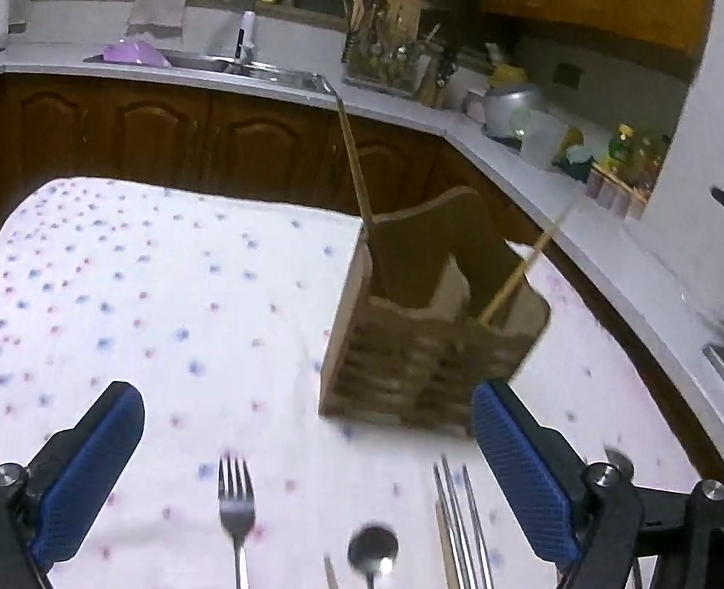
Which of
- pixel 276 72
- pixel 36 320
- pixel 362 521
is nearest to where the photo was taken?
pixel 362 521

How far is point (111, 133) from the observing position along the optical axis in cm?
110.7

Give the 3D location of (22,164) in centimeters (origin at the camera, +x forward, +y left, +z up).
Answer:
(108.1, 108.9, 41.1)

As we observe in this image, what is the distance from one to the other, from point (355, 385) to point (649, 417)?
1.313 ft

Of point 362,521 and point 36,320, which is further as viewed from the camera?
point 36,320

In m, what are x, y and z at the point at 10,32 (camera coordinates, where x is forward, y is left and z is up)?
(1.174, 1.449, 1.095)

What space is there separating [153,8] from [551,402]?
1783 mm

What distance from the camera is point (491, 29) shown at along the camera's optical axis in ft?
5.68

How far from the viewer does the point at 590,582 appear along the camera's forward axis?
5.0 centimetres

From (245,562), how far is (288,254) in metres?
0.36

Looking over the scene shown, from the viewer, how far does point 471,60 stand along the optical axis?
5.561 ft

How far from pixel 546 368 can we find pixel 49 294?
531 millimetres

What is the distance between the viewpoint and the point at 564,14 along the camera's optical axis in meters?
1.09

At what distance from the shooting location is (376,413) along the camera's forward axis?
0.35 m

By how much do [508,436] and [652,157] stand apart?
134.5cm

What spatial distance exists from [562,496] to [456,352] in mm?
244

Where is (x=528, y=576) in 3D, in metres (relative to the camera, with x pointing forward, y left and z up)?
(0.264, -0.130, -0.209)

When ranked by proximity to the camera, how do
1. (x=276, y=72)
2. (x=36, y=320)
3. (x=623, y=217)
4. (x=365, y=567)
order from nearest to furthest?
(x=365, y=567) → (x=36, y=320) → (x=623, y=217) → (x=276, y=72)

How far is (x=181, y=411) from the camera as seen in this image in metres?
0.30

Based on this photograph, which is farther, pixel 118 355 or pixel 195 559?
pixel 118 355

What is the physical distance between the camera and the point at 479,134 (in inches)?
55.09

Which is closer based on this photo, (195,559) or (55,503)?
(55,503)

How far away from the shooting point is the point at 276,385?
13.97 inches
